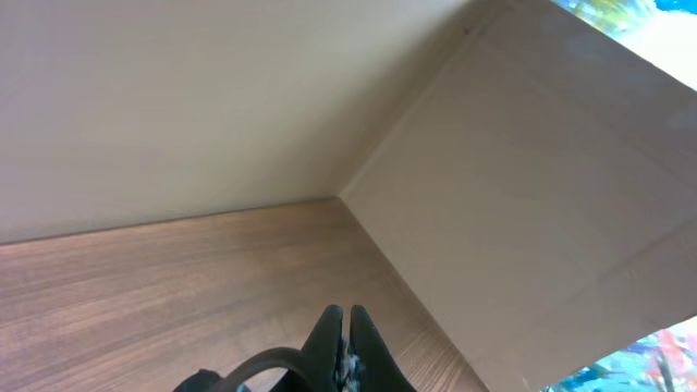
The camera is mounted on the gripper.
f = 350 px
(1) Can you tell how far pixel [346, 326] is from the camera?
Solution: Roughly 0.841 metres
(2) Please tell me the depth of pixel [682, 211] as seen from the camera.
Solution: Roughly 0.678 metres
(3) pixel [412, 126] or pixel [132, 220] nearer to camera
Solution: Pixel [132, 220]
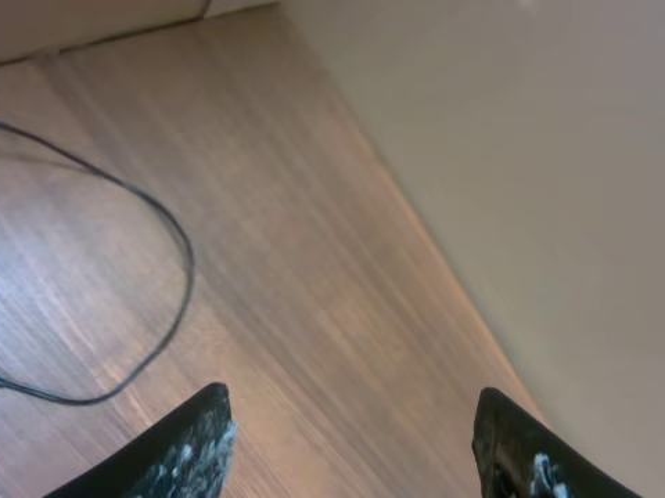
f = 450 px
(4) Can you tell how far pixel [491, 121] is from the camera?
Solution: Roughly 0.448 metres
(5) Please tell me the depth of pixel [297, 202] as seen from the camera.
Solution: Roughly 0.478 metres
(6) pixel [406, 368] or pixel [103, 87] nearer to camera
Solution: Pixel [103, 87]
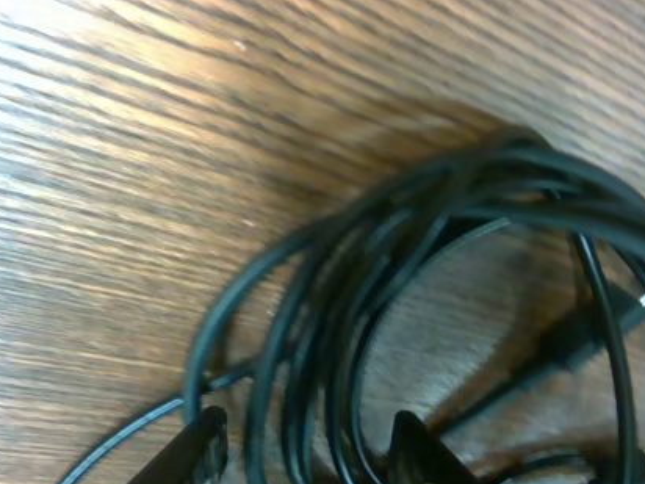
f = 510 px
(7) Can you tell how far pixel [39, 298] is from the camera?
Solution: Roughly 0.096 metres
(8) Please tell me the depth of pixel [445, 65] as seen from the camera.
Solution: Roughly 0.101 metres
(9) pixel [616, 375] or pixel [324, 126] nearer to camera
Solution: Pixel [324, 126]
